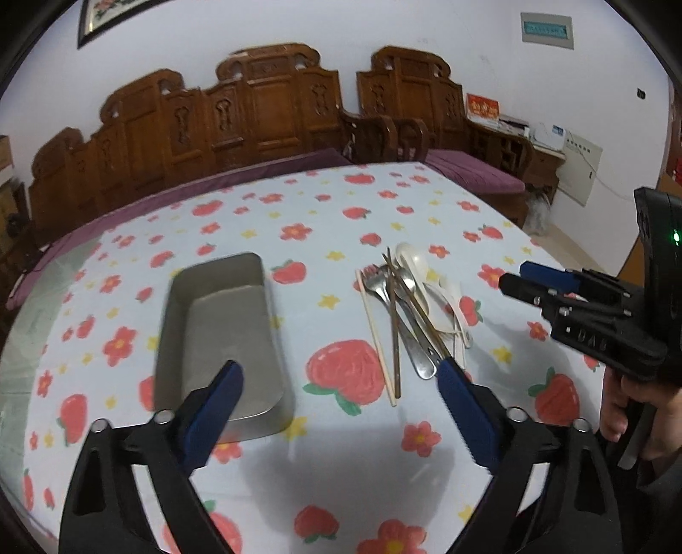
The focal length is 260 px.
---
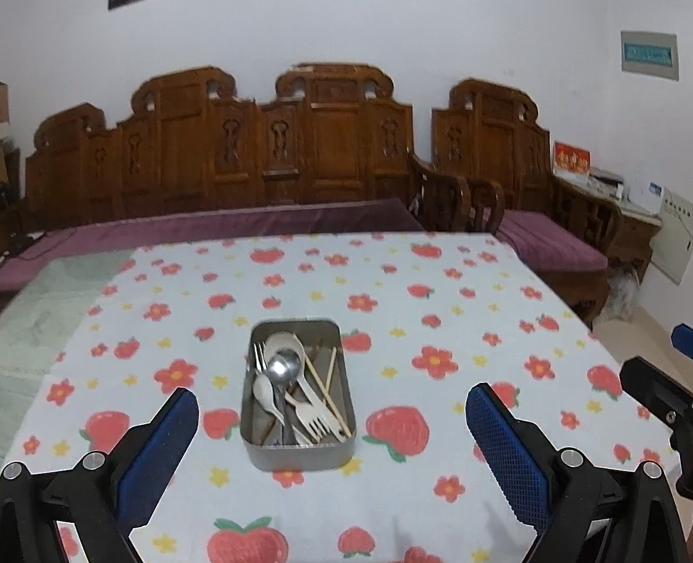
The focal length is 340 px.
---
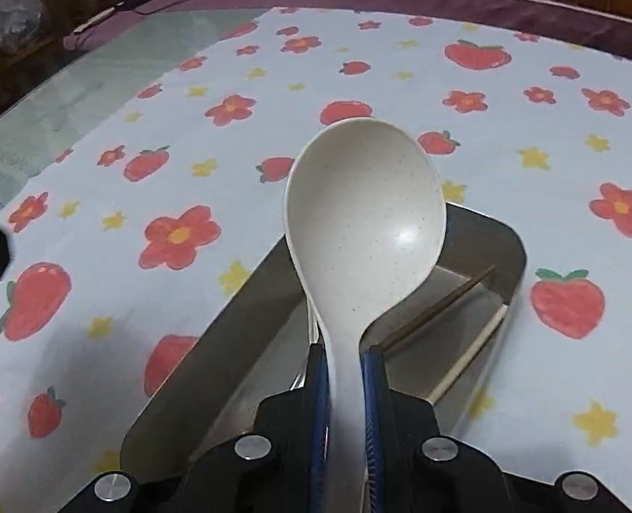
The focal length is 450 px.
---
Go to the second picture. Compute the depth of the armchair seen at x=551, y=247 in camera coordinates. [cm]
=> Approximately 111.8 centimetres
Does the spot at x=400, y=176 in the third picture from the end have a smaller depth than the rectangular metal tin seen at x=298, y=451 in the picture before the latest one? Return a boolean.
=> False
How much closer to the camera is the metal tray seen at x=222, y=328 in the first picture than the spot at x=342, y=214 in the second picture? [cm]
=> 103.3 centimetres
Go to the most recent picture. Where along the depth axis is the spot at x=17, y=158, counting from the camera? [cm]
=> Approximately 51.6 centimetres
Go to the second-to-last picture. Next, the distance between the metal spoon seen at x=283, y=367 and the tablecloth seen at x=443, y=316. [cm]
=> Approximately 30.6 centimetres
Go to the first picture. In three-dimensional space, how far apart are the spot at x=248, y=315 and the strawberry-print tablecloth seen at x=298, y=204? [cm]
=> Approximately 30.3 centimetres
